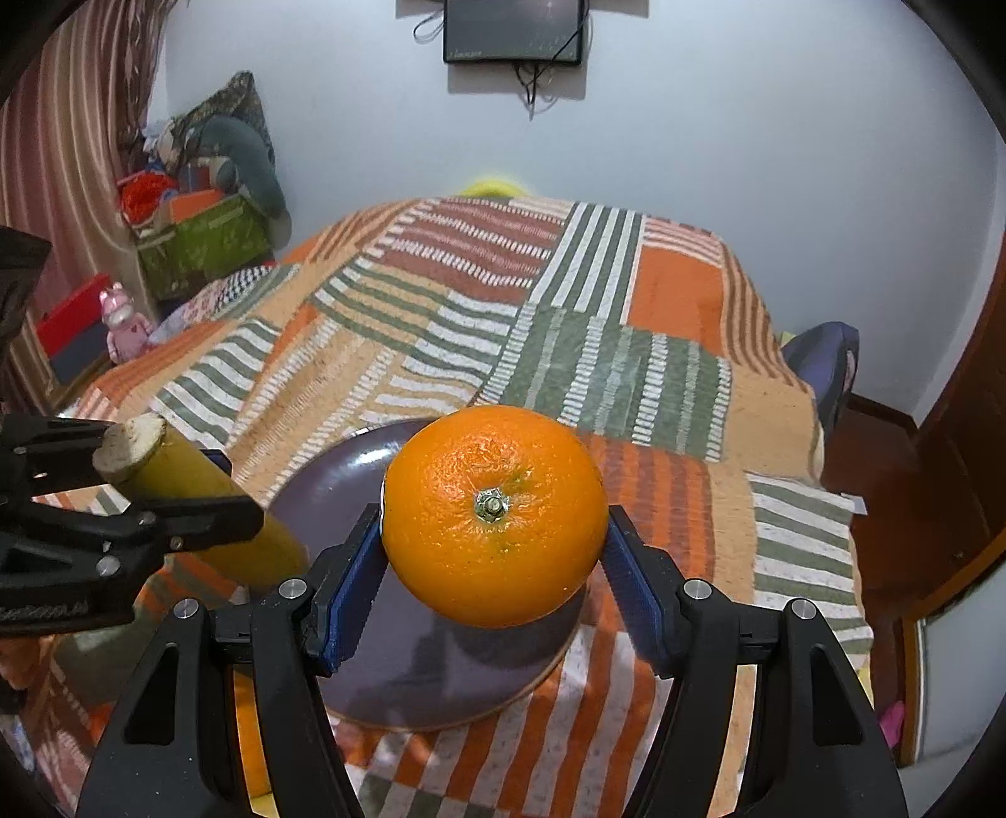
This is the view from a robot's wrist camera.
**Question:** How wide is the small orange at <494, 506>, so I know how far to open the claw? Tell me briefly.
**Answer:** Width-wise, the small orange at <494, 506> comes in at 5.9 centimetres.

